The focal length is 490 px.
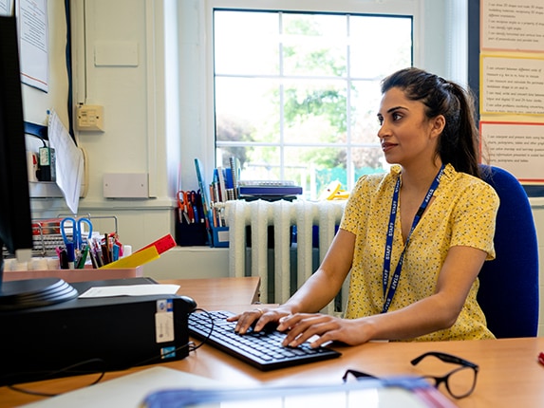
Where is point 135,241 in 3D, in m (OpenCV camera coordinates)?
(-0.56, 0.15, 1.99)

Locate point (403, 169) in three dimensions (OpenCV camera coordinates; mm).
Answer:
(380, -100, 1439)

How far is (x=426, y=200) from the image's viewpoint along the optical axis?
1.32 meters

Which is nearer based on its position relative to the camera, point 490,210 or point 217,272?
point 490,210

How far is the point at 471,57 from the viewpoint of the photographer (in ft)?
7.55

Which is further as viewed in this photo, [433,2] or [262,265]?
[433,2]

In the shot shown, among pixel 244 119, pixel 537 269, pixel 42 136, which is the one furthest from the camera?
pixel 244 119

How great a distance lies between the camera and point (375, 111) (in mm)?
2461

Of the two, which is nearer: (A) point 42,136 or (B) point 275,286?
(A) point 42,136

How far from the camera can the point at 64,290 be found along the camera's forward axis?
2.52 ft

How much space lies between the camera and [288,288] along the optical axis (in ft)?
6.68

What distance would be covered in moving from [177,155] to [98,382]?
5.43 ft

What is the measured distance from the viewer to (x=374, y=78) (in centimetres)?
247

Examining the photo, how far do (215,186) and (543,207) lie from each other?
1521 mm

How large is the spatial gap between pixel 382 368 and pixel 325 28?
202cm

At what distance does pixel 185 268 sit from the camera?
2.05 metres

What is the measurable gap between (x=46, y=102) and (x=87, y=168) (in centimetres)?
32

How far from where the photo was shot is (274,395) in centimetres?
45

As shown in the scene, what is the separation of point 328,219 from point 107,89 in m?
1.03

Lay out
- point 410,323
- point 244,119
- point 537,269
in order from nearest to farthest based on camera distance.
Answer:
1. point 410,323
2. point 537,269
3. point 244,119

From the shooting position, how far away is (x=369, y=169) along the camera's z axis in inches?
97.7

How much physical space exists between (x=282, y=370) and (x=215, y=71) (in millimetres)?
1891

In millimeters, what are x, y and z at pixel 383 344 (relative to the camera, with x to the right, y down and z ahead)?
(196, 249, 876)
